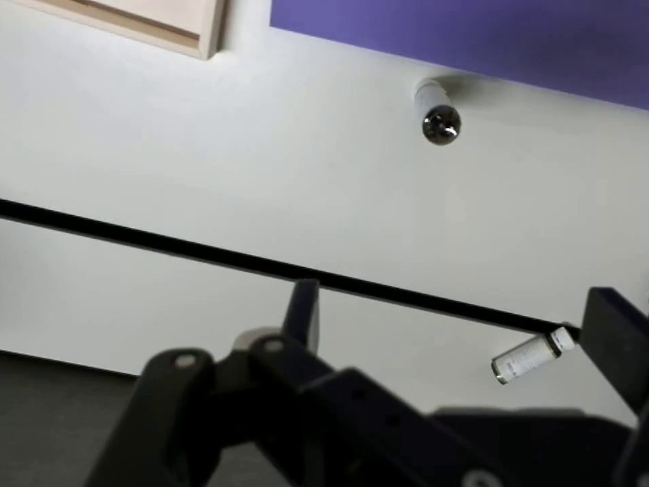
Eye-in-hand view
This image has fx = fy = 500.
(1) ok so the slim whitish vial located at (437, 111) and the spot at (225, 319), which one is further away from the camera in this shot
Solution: spot at (225, 319)
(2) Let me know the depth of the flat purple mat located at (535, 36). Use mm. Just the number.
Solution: 333
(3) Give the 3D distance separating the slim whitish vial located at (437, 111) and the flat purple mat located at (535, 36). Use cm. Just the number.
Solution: 11.2
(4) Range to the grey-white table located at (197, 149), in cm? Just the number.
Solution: 39.1
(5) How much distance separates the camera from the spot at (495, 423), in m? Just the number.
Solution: 0.091
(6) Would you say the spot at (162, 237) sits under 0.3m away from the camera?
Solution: no
